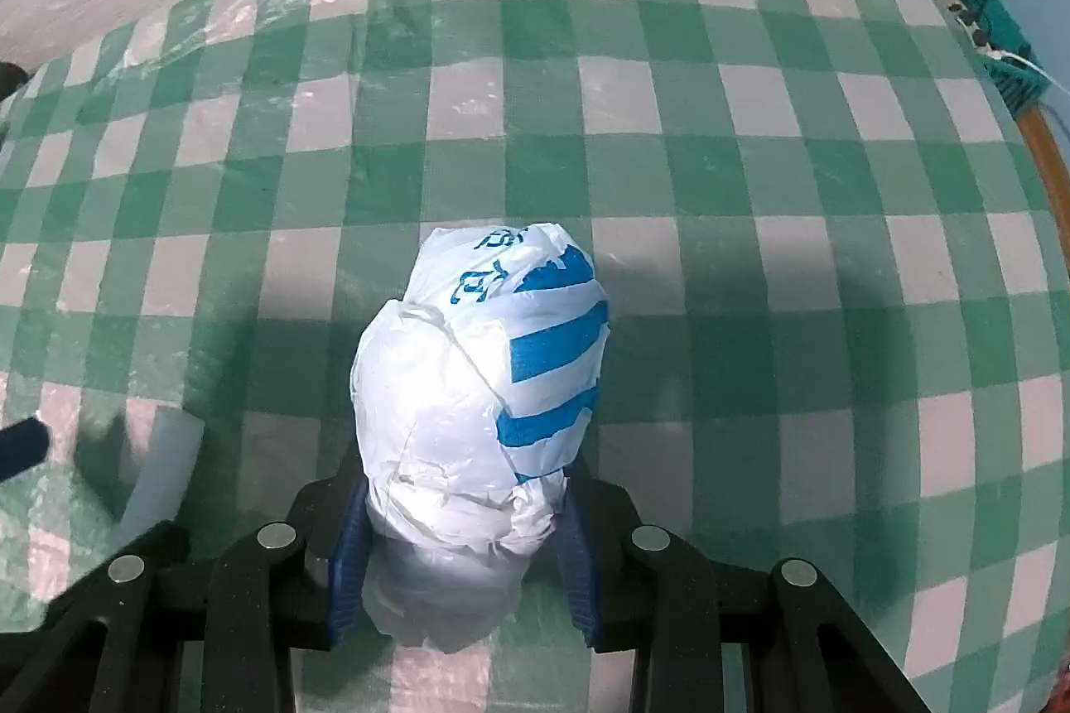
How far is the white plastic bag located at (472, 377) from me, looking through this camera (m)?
0.082 m

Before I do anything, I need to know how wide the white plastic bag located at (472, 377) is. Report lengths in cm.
4.3 cm

